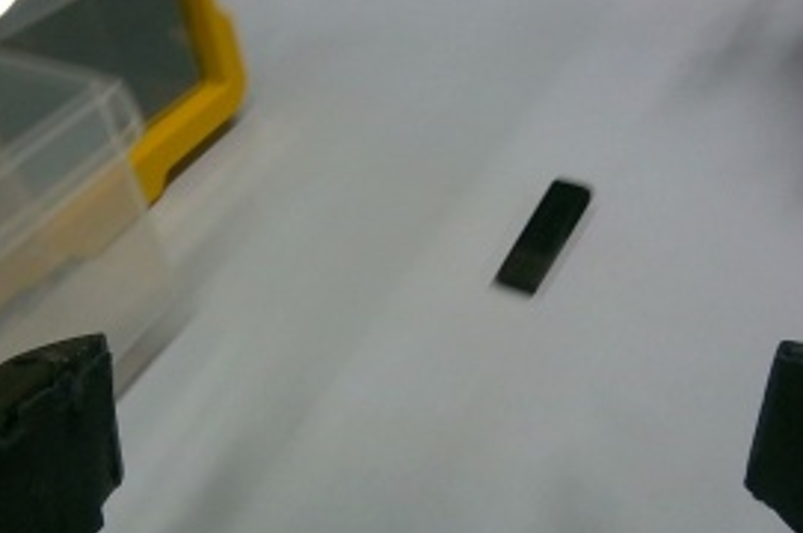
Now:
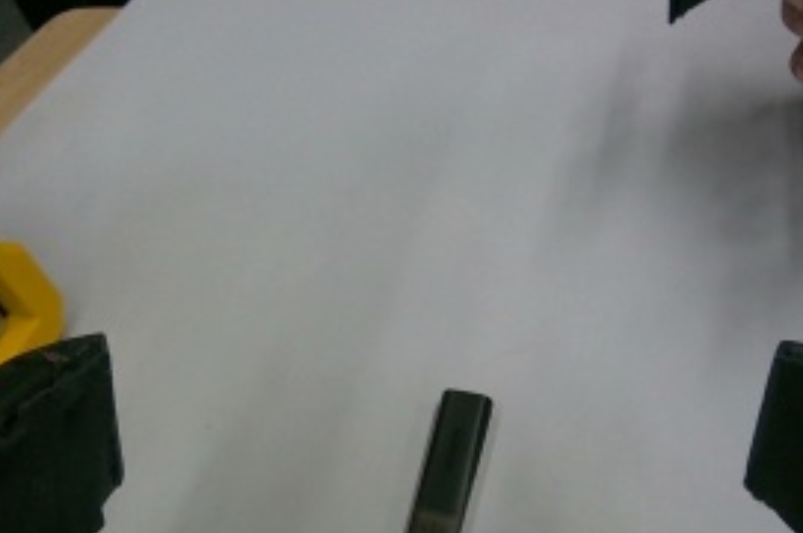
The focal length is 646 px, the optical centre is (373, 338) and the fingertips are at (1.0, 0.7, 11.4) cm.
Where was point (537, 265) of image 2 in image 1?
[647, 120]
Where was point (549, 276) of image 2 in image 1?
[656, 129]
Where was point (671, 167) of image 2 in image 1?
[787, 72]
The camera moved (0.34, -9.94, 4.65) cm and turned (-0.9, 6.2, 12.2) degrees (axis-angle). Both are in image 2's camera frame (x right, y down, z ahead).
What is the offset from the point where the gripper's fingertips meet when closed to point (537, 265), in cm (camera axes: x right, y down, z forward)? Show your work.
In image 1: (647, 120)
Lens distortion: small
With the camera's turn undone = (647, 120) rotated by (0.9, -6.2, -12.2) degrees = (519, 72)
Disparity in y = 72 − 265 = -193 px
Pixels from centre = 72 − 338 = -266 px
Depth = (focal length × move down − pixels from centre × move ahead) ÷ disparity = (646 × (-9.94) − (-266) × 4.65) ÷ (-193) = (-6421.24 − (-1236.9)) ÷ (-193) = -5184.34 ÷ (-193) = 26.9 cm
Right of the camera = (x − centre x) × depth ÷ focal length = (537 − 373) × 26.9 ÷ 646 = 6.8 cm
Down from the camera = (y − centre y) × depth ÷ focal length = (265 − 338) × 26.9 ÷ 646 = -3.0 cm
Offset = (right, down, depth) − fingertips = (6.8, -3.0, 26.9) − (1.0, 0.7, 11.4) = (5.8, -3.7, 15.5) cm
Between the fingers? no
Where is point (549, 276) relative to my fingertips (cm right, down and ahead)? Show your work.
In image 1: (656, 129)
Lens distortion: small
With the camera's turn undone = (656, 129) rotated by (0.9, -6.2, -12.2) degrees = (529, 79)
Disparity in y = 79 − 276 = -197 px
Pixels from centre = 79 − 338 = -259 px
Depth = (focal length × move down − pixels from centre × move ahead) ÷ disparity = (646 × (-9.94) − (-259) × 4.65) ÷ (-197) = (-6421.24 − (-1204.35)) ÷ (-197) = -5216.89 ÷ (-197) = 26.5 cm
Right of the camera = (x − centre x) × depth ÷ focal length = (549 − 373) × 26.5 ÷ 646 = 7.2 cm
Down from the camera = (y − centre y) × depth ÷ focal length = (276 − 338) × 26.5 ÷ 646 = -2.5 cm
Offset = (right, down, depth) − fingertips = (7.2, -2.5, 26.5) − (1.0, 0.7, 11.4) = (6.2, -3.2, 15.1) cm
Between the fingers? no
